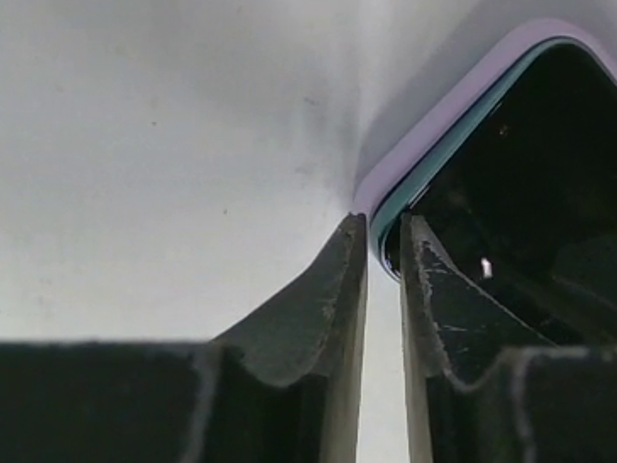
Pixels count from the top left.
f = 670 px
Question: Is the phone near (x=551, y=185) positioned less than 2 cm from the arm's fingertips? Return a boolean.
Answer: false

